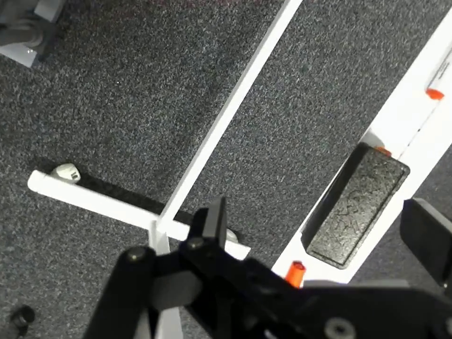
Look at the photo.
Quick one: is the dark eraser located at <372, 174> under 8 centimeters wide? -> Yep.
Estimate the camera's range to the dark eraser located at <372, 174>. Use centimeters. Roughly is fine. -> 31
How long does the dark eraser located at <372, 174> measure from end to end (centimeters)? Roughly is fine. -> 12
